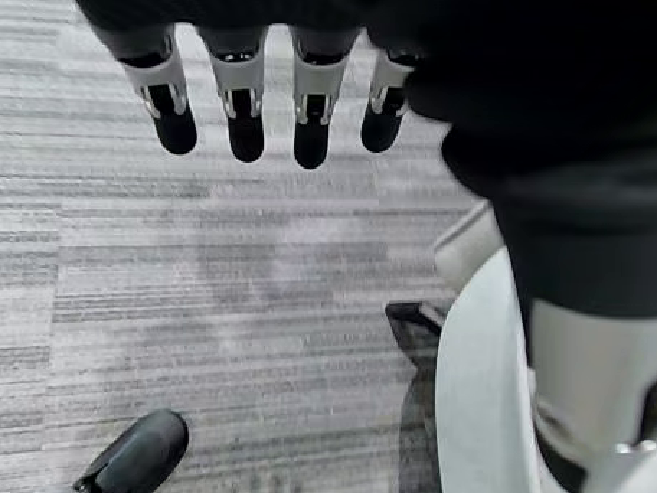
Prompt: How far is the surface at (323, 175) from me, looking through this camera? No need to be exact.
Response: That's 0.71 m.

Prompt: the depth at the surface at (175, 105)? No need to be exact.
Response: Roughly 0.16 m from the viewpoint.

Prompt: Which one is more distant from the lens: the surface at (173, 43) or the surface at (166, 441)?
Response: The surface at (166, 441) lies farther out.

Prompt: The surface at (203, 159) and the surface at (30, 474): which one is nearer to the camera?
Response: I'd say the surface at (30, 474).

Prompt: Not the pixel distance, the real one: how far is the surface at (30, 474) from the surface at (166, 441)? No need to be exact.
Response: Close to 0.15 m.

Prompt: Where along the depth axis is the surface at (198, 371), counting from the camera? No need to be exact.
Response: That's 0.57 m.

